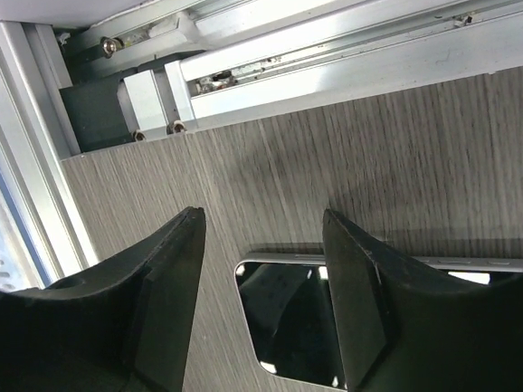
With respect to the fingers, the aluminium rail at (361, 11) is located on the right.
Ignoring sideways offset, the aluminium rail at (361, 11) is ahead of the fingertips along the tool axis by 2 inches.
